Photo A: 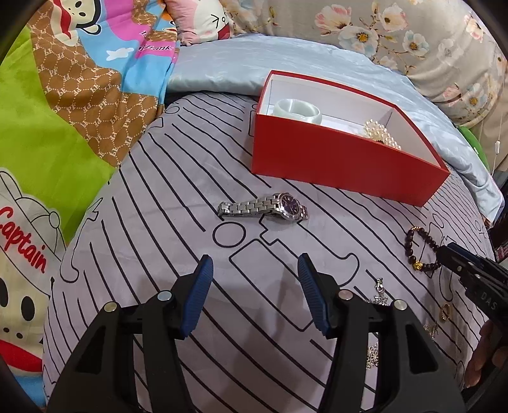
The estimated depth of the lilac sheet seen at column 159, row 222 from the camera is 15 cm.
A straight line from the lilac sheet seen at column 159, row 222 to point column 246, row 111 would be 21 cm long.
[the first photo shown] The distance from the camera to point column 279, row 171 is 19 cm.
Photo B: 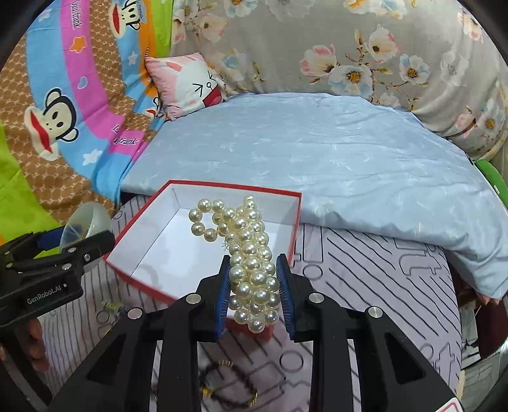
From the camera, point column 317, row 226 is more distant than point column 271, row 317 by 19 cm.
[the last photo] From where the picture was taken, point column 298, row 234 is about 29 cm away.
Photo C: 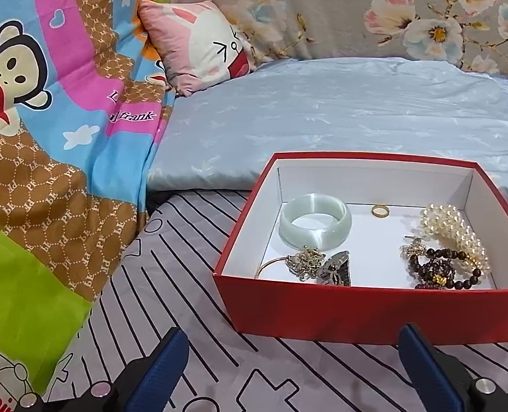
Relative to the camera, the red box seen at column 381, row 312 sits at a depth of 15 cm.
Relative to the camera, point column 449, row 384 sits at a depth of 5 cm.
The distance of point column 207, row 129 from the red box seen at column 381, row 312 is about 43 cm.
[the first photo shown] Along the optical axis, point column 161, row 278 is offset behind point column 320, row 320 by 6 cm.
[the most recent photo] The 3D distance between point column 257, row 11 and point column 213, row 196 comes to 86 cm.
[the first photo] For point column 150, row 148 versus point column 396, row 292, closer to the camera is point column 396, row 292.
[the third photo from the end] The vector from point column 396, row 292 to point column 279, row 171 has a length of 16 cm.
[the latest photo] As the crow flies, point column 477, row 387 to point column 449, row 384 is 1 cm.
